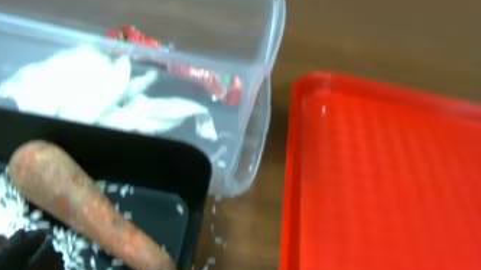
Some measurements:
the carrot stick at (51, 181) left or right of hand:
left
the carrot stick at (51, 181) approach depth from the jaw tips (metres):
0.150
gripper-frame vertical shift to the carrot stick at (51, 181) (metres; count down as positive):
0.096
